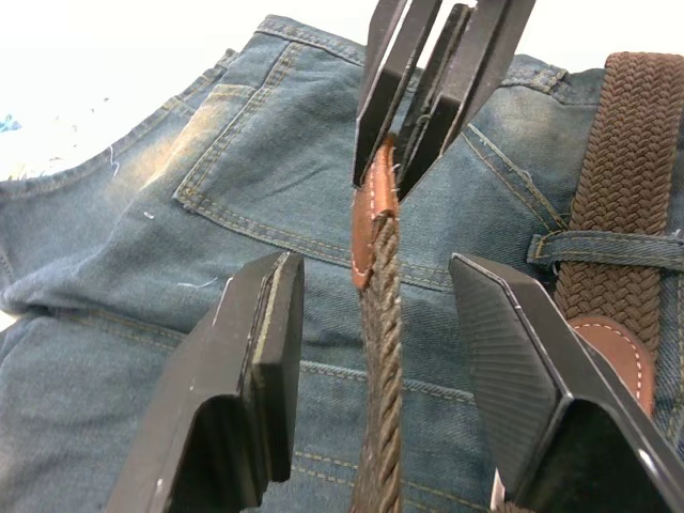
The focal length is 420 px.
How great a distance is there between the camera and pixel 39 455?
175mm

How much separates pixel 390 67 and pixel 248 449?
86mm

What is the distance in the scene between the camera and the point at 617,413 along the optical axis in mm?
55

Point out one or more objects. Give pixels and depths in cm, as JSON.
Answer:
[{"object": "denim shorts", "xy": [160, 214], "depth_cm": 20.8}]

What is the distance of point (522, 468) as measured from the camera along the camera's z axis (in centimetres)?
6.4

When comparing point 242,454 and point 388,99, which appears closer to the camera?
point 242,454

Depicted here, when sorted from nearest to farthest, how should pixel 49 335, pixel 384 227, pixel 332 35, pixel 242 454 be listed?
pixel 242 454, pixel 384 227, pixel 49 335, pixel 332 35

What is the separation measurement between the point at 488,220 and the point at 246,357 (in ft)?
0.507

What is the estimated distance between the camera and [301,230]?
211 mm

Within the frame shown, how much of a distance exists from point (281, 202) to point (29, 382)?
141 millimetres

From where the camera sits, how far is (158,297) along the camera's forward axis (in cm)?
19.0

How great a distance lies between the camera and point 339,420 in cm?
16.5

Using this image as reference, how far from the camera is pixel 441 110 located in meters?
0.099

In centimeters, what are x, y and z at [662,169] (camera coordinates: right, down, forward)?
(13.1, -3.5, 16.9)

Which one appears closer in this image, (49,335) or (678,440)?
(678,440)

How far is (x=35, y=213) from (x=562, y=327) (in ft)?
1.068

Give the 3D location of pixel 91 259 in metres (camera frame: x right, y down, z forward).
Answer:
(-0.117, 0.001, 0.196)

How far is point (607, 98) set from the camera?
197 mm
